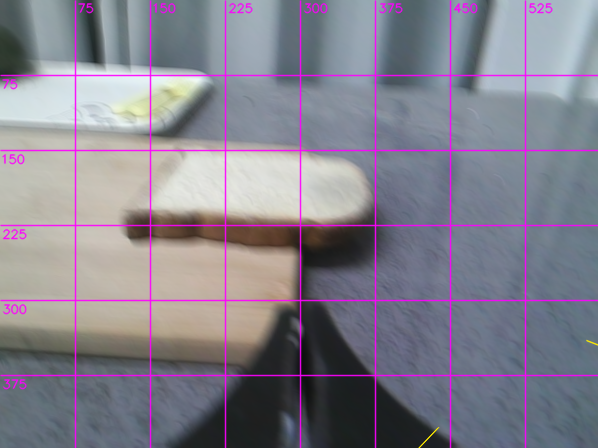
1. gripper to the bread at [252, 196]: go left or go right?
The answer is left.
